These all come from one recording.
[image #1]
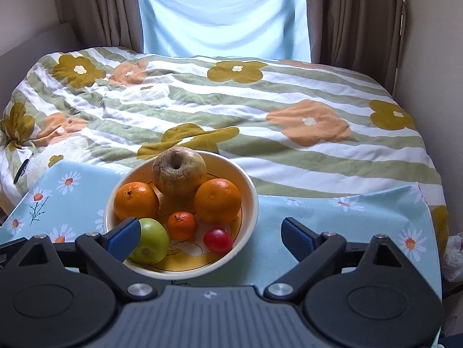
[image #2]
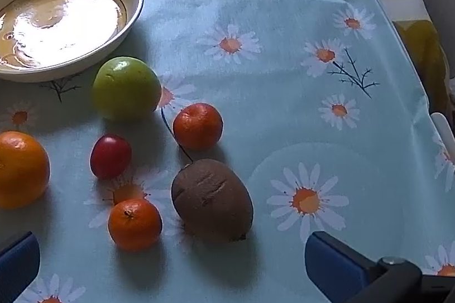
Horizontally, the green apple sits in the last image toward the left.
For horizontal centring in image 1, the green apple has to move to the right.
